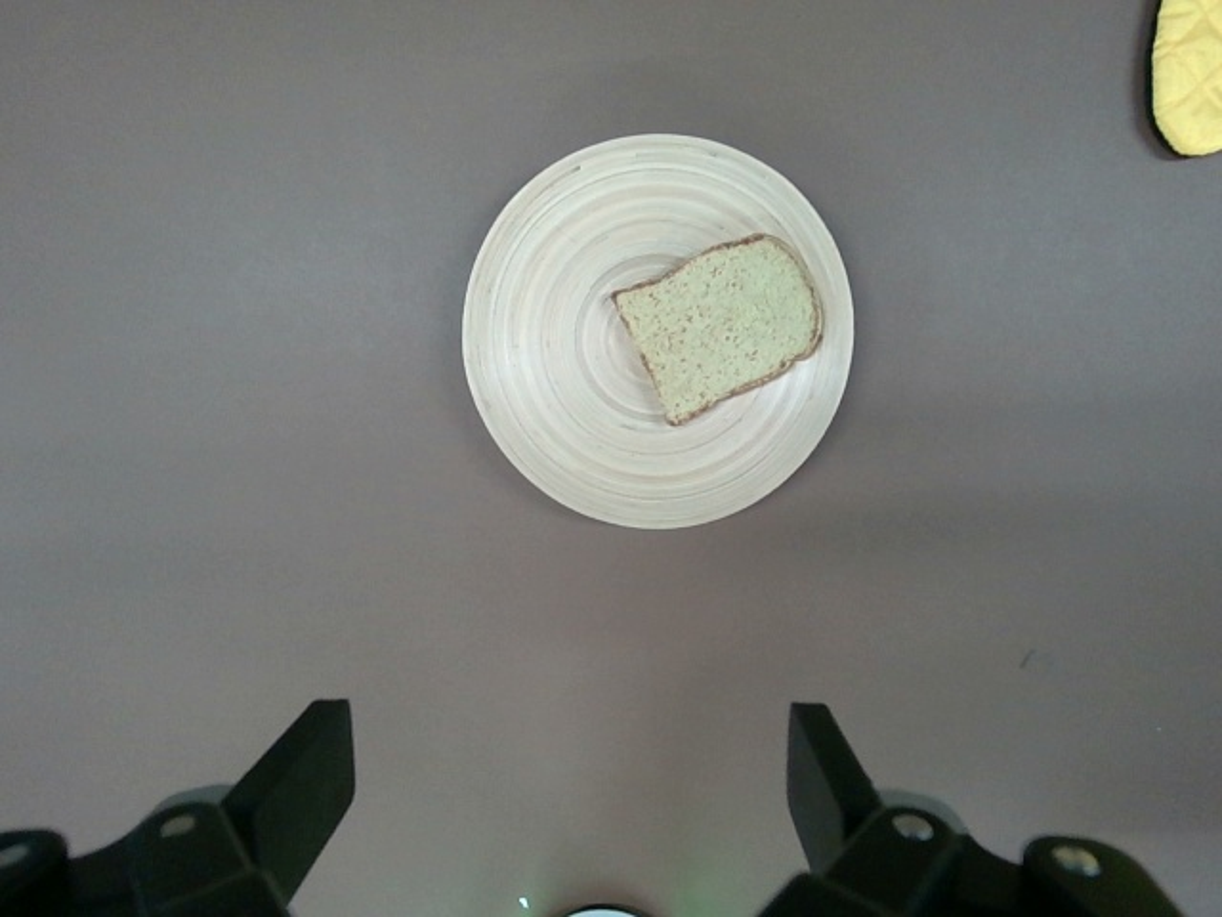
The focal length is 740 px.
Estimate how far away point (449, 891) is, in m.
0.713
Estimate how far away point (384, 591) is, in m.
0.660
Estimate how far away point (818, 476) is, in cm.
63.2
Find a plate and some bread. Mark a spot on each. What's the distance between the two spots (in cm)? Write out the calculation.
Plate: pixel (625, 209), depth ≈ 57.5 cm
Bread: pixel (722, 323), depth ≈ 57.5 cm
Gap across the image ≈ 11.7 cm
Depth gap = 57.5 − 57.5 = 0.0 cm
Straight-line distance = √(gap across the image² + depth gap²) = √(11.7² + 0.0²) = 11.7 cm
